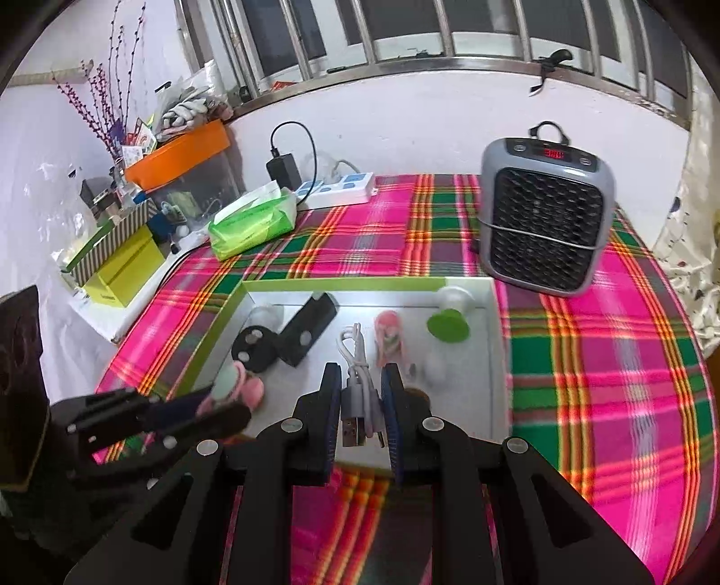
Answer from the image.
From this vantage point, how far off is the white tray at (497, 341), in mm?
Its depth is about 171 mm.
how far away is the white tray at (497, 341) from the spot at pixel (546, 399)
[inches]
About 2.4 in apart.
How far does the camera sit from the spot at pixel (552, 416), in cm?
About 14.5 cm.
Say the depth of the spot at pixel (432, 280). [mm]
Its depth is about 213 mm.
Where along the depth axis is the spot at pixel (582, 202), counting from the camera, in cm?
Its depth is about 14.2 cm.
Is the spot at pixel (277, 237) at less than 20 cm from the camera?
No.
